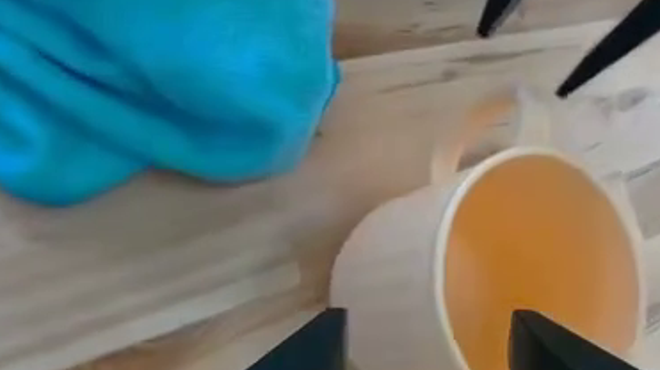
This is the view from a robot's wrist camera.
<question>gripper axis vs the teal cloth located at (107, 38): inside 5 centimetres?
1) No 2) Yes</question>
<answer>1</answer>
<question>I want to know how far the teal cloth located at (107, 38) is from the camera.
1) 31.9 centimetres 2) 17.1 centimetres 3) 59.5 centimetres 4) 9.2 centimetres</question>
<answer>2</answer>
